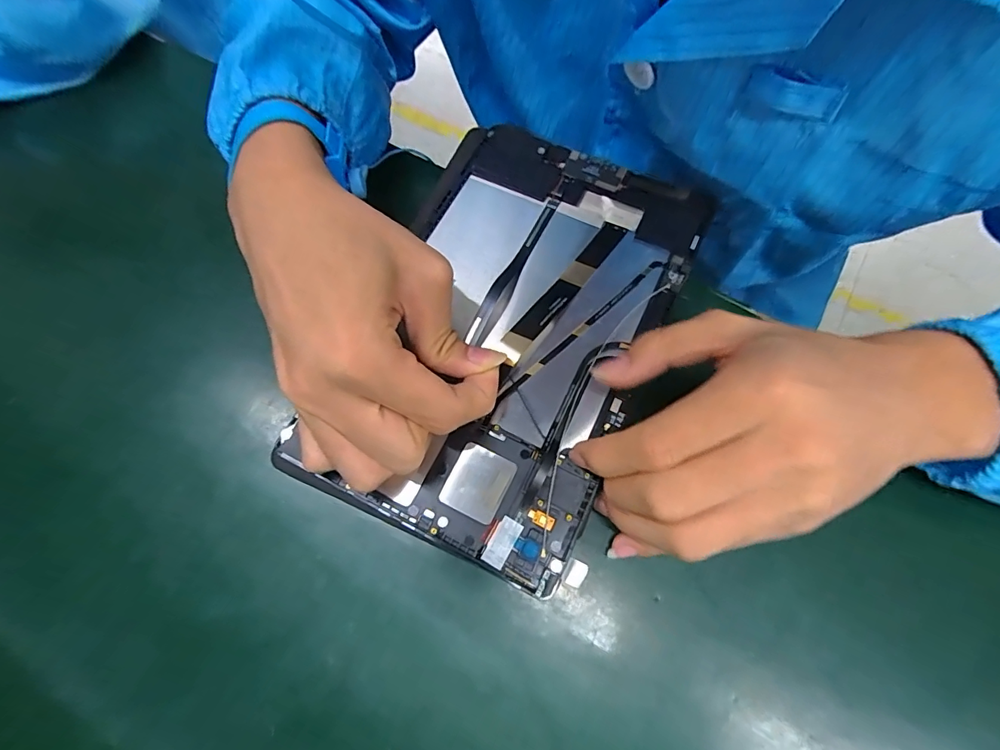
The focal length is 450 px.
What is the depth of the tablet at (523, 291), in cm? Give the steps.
Edge pixels: (637, 173), (418, 539)
Real size ~ 23.2 cm
Apparent size = sqrt((637 - 418)**2 + (539 - 173)**2) = 427 px
Distance from the camera = focal length * real size / apparent size = 450 * 23.2 / 427 = 24.4 cm
